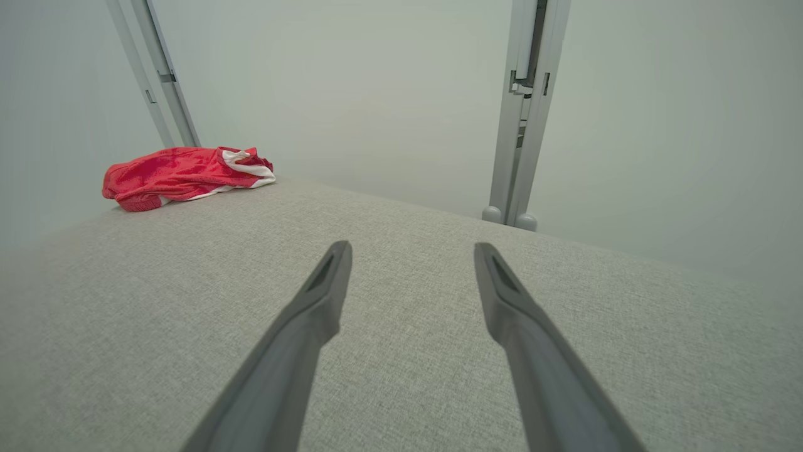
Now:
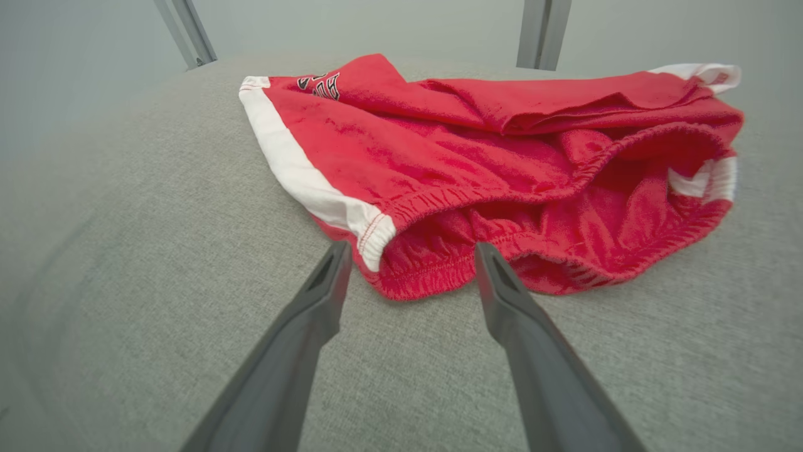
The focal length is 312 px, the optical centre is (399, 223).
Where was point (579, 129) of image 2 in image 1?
hidden
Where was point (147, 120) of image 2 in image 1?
[82, 271]
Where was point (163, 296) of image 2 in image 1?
out of view
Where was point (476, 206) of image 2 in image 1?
out of view
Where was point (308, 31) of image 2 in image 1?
[294, 144]
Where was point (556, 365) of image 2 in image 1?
on the gripper
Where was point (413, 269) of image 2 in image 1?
out of view
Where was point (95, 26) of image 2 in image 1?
[80, 126]
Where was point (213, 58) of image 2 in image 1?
hidden
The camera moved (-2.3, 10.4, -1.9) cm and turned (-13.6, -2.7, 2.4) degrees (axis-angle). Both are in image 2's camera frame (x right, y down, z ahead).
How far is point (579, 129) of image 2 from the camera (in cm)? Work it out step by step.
Same point in image 1: hidden, so can't triangulate
Estimated depth ≈ 18.7 cm
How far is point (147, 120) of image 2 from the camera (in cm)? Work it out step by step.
Same point in image 1: (82, 271)
Lens distortion: too large to triangulate
Estimated depth ≈ 34.6 cm
